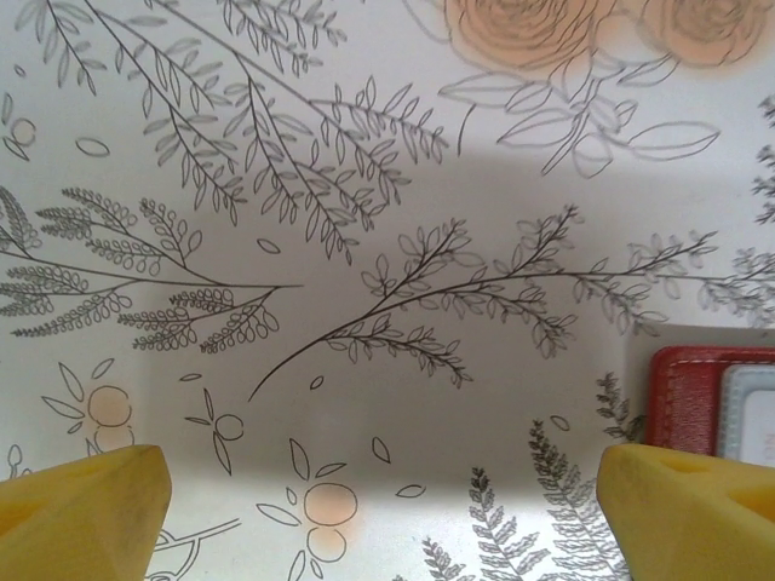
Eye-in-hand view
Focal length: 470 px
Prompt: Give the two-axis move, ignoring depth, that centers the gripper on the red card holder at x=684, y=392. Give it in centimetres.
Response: right: 6.6 cm, then up: 0.3 cm

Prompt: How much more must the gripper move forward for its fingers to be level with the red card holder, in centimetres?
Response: approximately 1.9 cm

